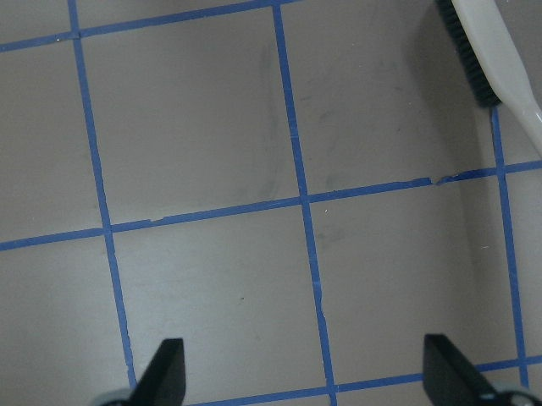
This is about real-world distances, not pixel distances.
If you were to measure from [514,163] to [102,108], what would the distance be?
503 mm

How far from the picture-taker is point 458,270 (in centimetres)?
48.0

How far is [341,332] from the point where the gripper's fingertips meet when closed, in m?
0.351

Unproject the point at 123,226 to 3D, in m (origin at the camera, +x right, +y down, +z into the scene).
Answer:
(-0.189, 0.032, 0.483)

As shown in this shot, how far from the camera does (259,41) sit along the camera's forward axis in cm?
46.8

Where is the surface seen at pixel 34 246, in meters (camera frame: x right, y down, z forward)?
(-0.301, 0.058, 0.486)

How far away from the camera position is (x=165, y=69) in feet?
1.547

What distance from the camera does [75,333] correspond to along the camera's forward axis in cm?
49.2

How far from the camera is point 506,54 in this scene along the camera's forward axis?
0.411 metres

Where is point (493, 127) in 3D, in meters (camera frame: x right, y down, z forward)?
(0.261, -0.088, 0.470)

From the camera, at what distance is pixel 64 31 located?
47.0cm

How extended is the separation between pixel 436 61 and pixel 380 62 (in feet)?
0.218

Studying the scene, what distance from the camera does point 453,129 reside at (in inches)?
18.54

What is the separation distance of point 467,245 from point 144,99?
0.432 metres

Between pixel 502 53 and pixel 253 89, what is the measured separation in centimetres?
27.4

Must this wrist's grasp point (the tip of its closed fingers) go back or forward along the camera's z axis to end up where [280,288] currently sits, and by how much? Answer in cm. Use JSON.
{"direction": "forward", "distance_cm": 32.6}

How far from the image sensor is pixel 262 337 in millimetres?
489

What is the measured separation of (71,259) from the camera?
19.15 inches

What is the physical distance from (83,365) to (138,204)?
0.219 meters

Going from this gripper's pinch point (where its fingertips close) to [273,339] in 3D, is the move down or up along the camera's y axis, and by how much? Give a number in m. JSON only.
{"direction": "down", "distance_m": 0.114}

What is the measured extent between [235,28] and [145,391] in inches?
17.43

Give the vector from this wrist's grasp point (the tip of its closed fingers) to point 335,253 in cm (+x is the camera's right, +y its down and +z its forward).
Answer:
(6.2, 0.5, 32.2)
